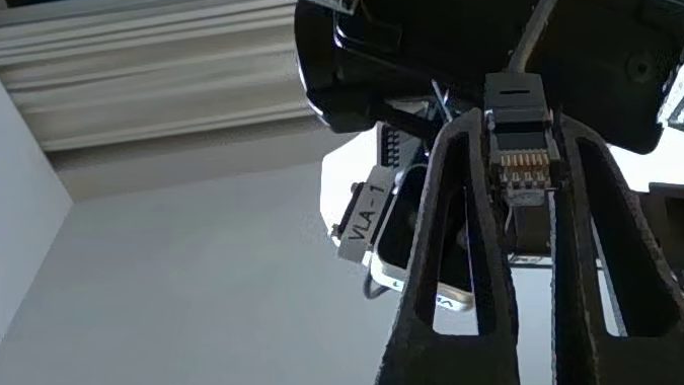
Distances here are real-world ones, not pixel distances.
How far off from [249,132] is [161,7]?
2.923ft

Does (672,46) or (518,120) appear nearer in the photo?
(518,120)

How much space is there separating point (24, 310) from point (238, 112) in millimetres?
1558

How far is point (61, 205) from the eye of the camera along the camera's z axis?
4430mm

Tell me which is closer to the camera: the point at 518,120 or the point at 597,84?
the point at 518,120

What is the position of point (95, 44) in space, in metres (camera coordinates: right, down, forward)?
(-1.423, -0.882, 4.127)

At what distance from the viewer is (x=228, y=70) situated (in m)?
4.146

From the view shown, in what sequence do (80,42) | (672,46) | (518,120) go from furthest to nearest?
1. (80,42)
2. (672,46)
3. (518,120)

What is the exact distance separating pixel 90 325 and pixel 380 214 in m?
3.542

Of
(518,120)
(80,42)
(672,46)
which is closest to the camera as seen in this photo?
(518,120)

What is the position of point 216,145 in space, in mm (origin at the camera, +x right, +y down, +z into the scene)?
(-783, -309, 4401)

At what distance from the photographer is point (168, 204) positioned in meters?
4.209

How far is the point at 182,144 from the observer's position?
451.6cm

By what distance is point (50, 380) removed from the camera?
3322 millimetres

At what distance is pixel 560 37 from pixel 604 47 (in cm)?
1.3

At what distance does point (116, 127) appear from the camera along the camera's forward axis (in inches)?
176.95

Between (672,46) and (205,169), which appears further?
(205,169)

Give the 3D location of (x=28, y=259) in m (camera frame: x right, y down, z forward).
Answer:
(-1.713, 0.366, 4.044)

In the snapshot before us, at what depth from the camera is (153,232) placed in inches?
158.33

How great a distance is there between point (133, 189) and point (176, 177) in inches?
12.68

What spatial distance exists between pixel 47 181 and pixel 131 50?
96.1cm

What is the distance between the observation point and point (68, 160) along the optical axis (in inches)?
182.67

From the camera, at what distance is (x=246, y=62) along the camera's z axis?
3996 millimetres
